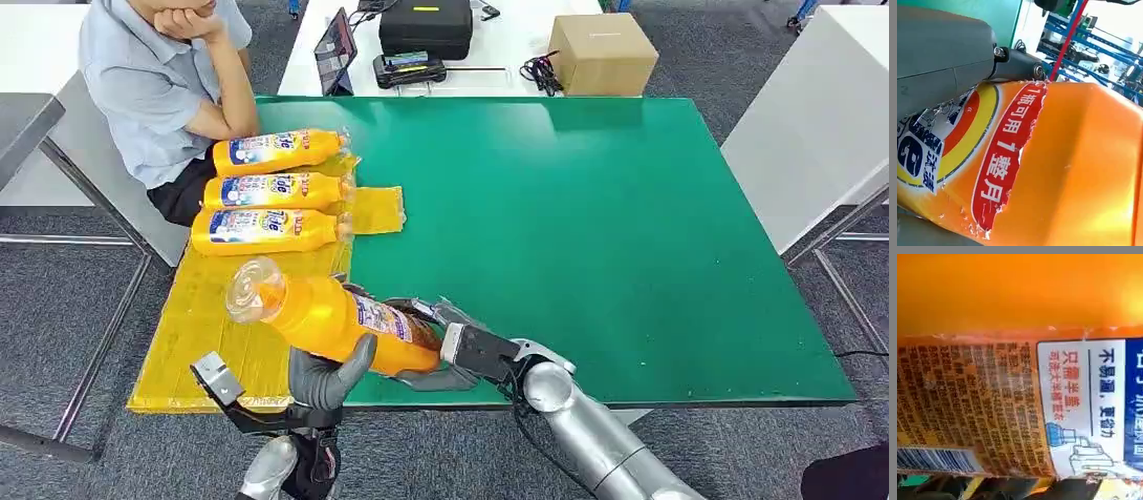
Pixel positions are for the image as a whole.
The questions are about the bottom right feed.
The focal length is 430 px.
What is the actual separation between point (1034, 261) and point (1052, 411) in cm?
3.4

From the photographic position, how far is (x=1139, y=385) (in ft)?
0.306

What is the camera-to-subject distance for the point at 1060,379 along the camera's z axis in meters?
0.095

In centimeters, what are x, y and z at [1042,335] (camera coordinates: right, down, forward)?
(0.5, -0.9, 9.2)

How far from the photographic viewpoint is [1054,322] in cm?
9.1

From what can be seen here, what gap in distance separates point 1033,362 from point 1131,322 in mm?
22

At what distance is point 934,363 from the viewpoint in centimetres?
9.9

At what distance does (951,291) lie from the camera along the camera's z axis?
0.097 meters

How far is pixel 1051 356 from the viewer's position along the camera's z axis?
9.3 cm

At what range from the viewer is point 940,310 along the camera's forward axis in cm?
9.7

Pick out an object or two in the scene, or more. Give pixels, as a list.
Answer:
- orange detergent bottle (1087,270)

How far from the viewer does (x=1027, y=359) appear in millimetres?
95

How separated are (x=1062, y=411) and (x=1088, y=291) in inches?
1.10

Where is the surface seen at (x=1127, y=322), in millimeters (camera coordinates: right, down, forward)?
(22, -11, 88)
